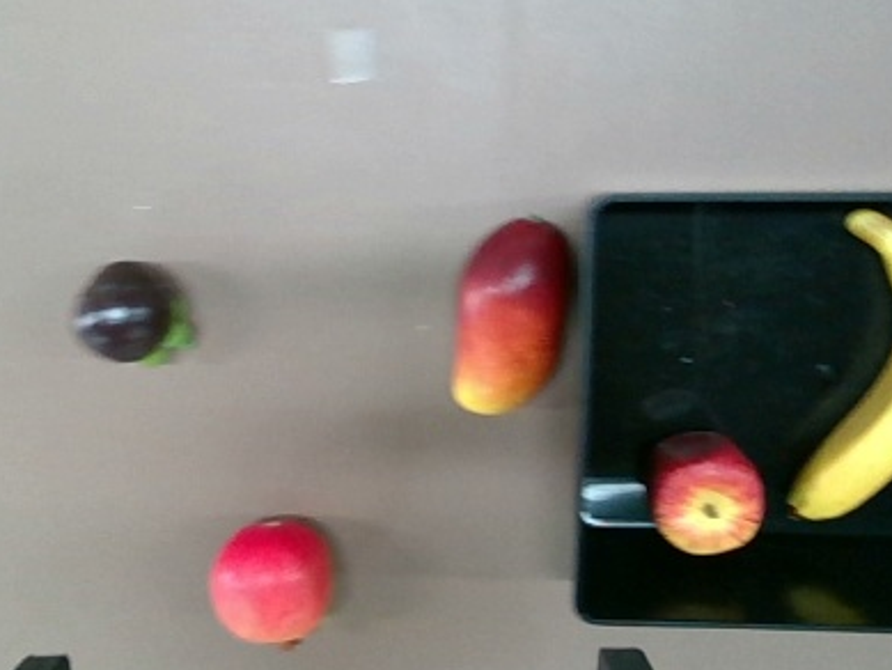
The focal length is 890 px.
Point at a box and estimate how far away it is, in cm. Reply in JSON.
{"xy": [739, 315], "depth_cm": 54.7}
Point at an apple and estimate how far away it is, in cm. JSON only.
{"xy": [707, 496], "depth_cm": 51.4}
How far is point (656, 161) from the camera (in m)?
0.527
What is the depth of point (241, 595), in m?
0.559
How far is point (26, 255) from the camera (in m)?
0.578
